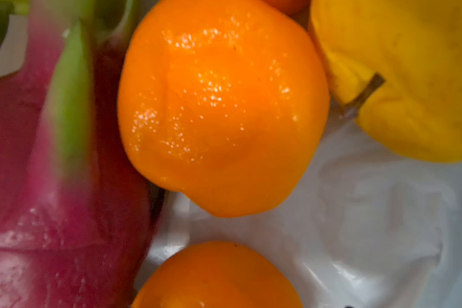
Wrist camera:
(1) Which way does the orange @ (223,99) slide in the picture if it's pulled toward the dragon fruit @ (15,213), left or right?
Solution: left
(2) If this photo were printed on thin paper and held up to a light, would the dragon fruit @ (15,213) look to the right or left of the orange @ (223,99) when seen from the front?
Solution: left
